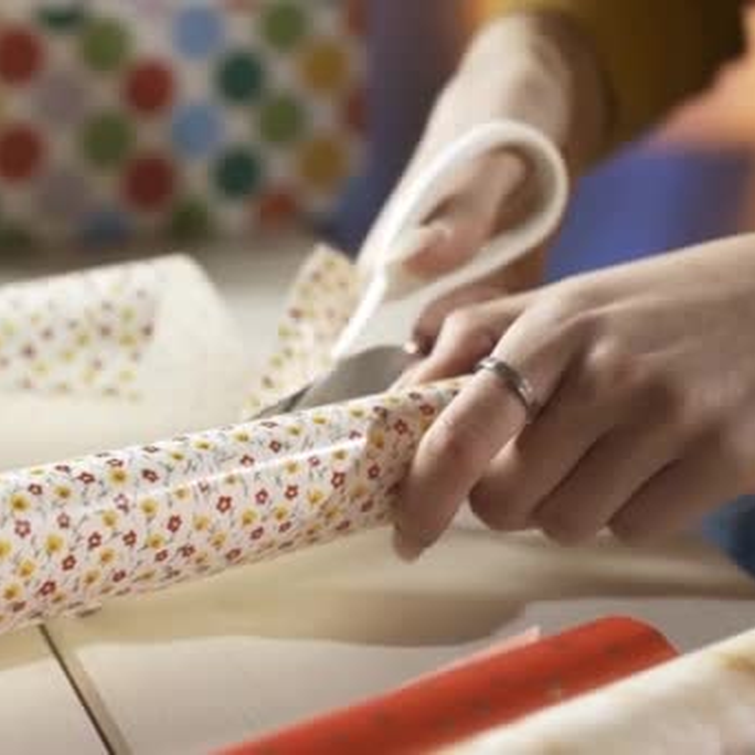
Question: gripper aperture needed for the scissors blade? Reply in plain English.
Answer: The span of the scissors blade from edge to edge is 14 mm.

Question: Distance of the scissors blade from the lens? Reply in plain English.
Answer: In this image, the depth of the scissors blade is roughly 945 mm.

